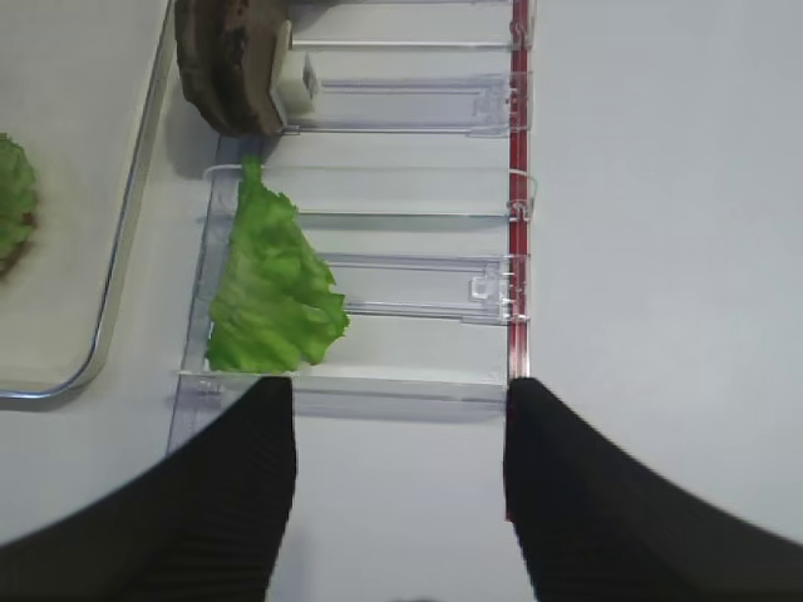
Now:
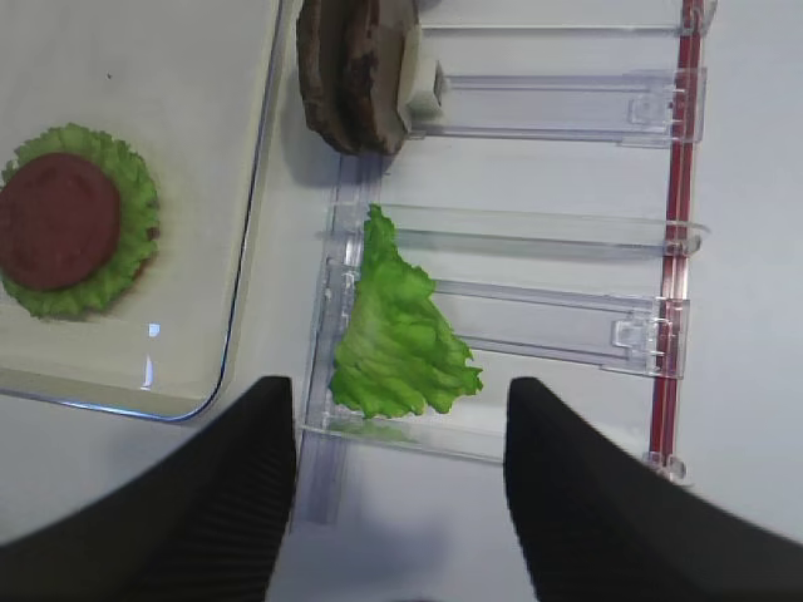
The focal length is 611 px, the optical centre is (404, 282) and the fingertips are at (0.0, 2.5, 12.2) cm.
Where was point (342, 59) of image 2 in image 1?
[216, 34]
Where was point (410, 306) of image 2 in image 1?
[276, 234]
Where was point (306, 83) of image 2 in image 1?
[182, 53]
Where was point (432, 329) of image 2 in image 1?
[297, 258]
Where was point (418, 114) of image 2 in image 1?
[292, 108]
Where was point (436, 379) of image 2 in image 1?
[304, 318]
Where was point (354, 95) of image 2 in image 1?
[226, 63]
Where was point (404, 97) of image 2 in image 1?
[275, 81]
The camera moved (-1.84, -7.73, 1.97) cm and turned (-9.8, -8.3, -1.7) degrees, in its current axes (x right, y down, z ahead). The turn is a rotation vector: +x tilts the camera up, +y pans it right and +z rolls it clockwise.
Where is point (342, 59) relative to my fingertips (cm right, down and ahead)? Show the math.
Match in image 1: (216, 34)
Lens distortion: small
Without the rotation = (216, 34) rotated by (9.8, 8.3, 1.7) degrees = (307, -92)
Parallax in y = -92 − 59 = -151 px
Pixels from centre = -92 − 282 = -374 px
Depth = (focal length × move down − pixels from centre × move ahead) / parallax = (611 × (-7.73) − (-374) × 1.97) / (-151) = (-4723.03 − (-736.78)) / (-151) = -3986.25 / (-151) = 26.4 cm
Right of the camera = (x − centre x) × depth / focal length = (342 − 404) × 26.4 / 611 = -2.7 cm
Down from the camera = (y − centre y) × depth / focal length = (59 − 282) × 26.4 / 611 = -9.6 cm
Offset = (right, down, depth) − fingertips = (-2.7, -9.6, 26.4) − (0.0, 2.5, 12.2) = (-2.7, -12.1, 14.2) cm
Between the fingers? no
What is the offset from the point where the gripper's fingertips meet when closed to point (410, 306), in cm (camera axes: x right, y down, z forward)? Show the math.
Match in image 1: (276, 234)
Lens distortion: small
Without the rotation = (276, 234) rotated by (9.8, 8.3, 1.7) degrees = (367, 126)
Parallax in y = 126 − 306 = -180 px
Pixels from centre = 126 − 282 = -156 px
Depth = (focal length × move down − pixels from centre × move ahead) / parallax = (611 × (-7.73) − (-156) × 1.97) / (-180) = (-4723.03 − (-307.32)) / (-180) = -4415.71 / (-180) = 24.5 cm
Right of the camera = (x − centre x) × depth / focal length = (410 − 404) × 24.5 / 611 = 0.2 cm
Down from the camera = (y − centre y) × depth / focal length = (306 − 282) × 24.5 / 611 = 1.0 cm
Offset = (right, down, depth) − fingertips = (0.2, 1.0, 24.5) − (0.0, 2.5, 12.2) = (0.2, -1.5, 12.3) cm
Between the fingers? no
